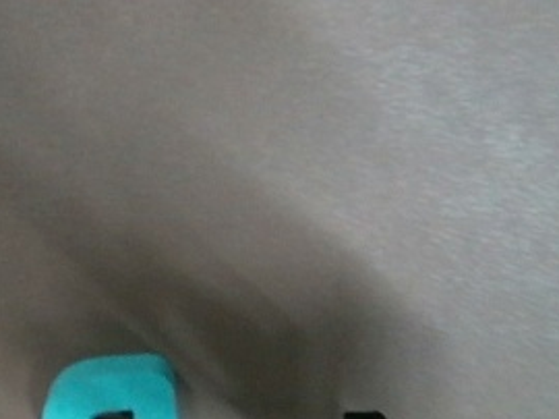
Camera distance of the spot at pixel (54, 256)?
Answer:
14.7 cm or so.
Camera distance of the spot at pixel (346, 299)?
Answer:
15.5 cm or so.
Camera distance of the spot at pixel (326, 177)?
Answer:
14.8 cm or so.
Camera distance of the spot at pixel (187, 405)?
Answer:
15.7 cm or so.
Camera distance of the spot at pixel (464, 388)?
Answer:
16.1 cm or so.
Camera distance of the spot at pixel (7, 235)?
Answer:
14.6 cm or so.
